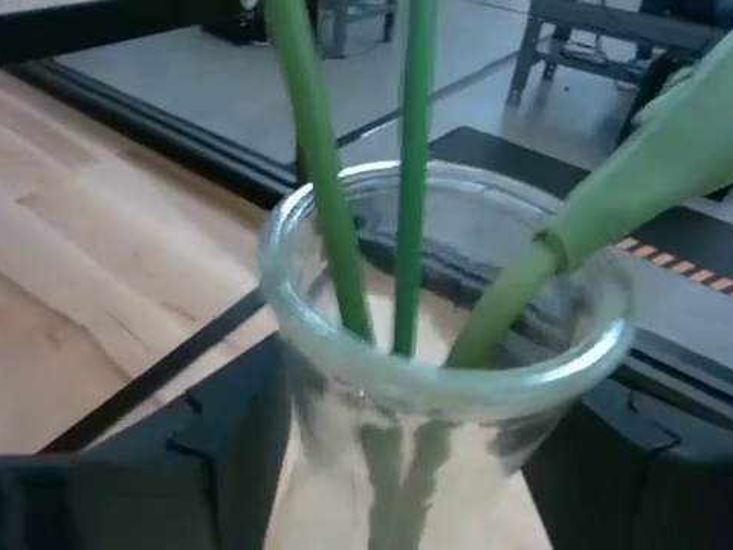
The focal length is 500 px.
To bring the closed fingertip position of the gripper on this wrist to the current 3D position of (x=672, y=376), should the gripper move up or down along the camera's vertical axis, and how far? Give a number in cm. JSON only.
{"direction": "down", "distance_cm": 2.9}

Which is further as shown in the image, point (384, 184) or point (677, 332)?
point (677, 332)

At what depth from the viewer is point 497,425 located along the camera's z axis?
0.063 m

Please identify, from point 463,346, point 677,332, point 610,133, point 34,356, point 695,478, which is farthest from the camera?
point 610,133

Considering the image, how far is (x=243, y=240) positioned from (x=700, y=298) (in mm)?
1701

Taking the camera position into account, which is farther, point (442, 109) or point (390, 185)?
point (442, 109)

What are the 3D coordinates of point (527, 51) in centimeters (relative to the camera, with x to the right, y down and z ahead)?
(83.3, -115.9, 255.3)

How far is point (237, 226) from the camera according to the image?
0.299 metres

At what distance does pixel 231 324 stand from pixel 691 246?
1979 millimetres

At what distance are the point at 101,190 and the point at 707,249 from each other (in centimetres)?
201.9

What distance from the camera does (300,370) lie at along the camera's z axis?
0.070 m

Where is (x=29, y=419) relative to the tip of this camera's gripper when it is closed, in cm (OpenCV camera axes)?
(-14.3, 4.0, 8.4)

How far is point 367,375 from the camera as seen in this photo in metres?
0.060

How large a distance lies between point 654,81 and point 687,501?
2.468 meters

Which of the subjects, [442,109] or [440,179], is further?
[442,109]

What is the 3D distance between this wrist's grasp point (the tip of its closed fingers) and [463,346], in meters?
0.038

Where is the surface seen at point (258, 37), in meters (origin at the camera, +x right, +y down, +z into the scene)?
(-0.672, -1.482, 3.055)

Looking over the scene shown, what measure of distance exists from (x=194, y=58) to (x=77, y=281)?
2.961 m

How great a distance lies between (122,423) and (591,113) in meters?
2.913

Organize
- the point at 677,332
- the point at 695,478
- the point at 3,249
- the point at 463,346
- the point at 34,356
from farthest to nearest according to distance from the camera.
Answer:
the point at 677,332
the point at 3,249
the point at 34,356
the point at 463,346
the point at 695,478

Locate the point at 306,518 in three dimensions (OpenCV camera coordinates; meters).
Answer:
(-0.021, 0.086, 0.176)

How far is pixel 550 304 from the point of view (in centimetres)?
7.9

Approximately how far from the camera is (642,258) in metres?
1.697

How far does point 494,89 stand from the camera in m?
2.783

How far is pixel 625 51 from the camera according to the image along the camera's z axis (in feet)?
8.030

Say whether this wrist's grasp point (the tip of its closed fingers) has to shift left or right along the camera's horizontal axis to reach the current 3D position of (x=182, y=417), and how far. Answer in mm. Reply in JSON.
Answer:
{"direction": "left", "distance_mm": 34}

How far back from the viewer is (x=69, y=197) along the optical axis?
0.307m
